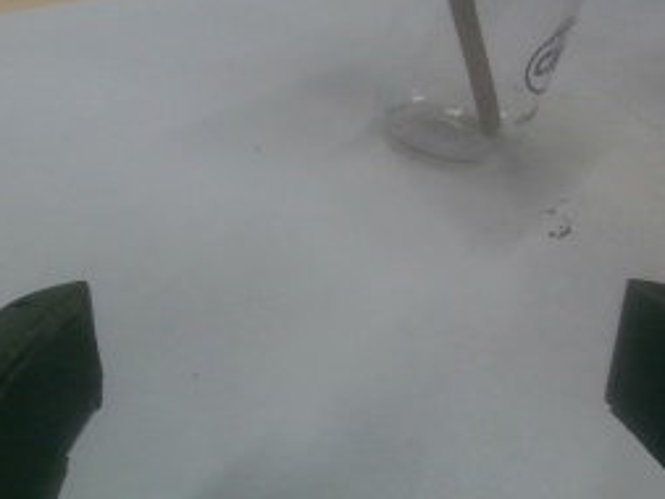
Distance of the surface at (408, 153) from the lens?
Looks like 263 mm.
Is the distance from the camera to the surface at (632, 308) smaller than the distance from the camera to the surface at (340, 61)? (yes/no)
Yes
How far is the surface at (408, 153) located from the surface at (432, 337)?
Close to 108 mm.
How far is the surface at (248, 290) from me, looking through this camera?
I'd say 186 mm.
Find the distance between the surface at (216, 190) and the camera.
That's 223 mm.
